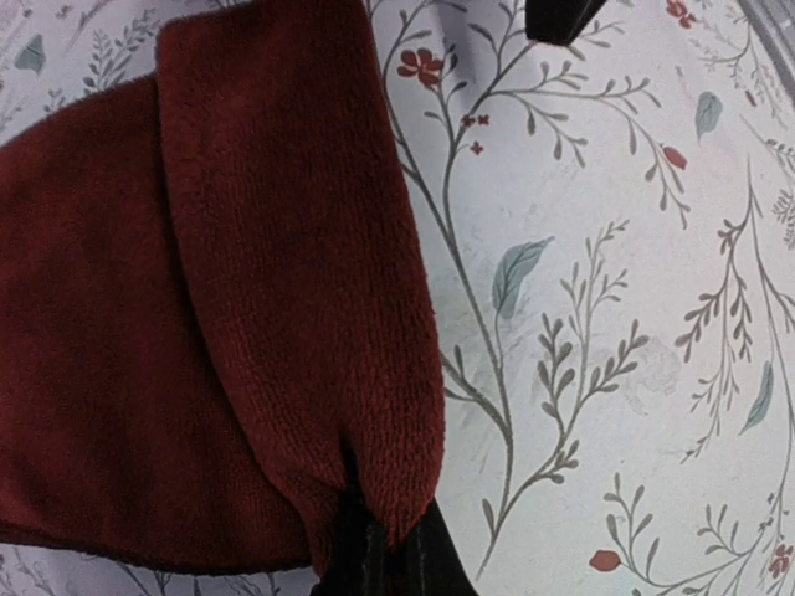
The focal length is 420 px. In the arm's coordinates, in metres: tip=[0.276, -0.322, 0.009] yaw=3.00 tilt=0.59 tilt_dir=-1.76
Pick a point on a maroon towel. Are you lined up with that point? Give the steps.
Maroon towel: pixel (216, 317)
Where the gripper would land: (395, 506)
Gap right in the image ≈ -0.040 m
Gap up in the image ≈ 0.046 m
Image right, in the arm's axes = (cos(yaw), sin(yaw)) = (cos(3.00), sin(3.00)) = (-0.990, 0.141)
Image up, in the arm's axes = (-sin(yaw), cos(yaw)) = (-0.141, -0.990)
Move = gap right × image right + gap up × image up = -0.040 × (-0.990, 0.141) + 0.046 × (-0.141, -0.990) = (0.033, -0.051) m
Target = tip + move = (0.276, -0.322) + (0.033, -0.051) = (0.309, -0.373) m
Length of the move = √(0.033² + (-0.051)²) = 0.061 m
Lined up (within 0.02 m)? 0.061 ≥ 0.02, so no
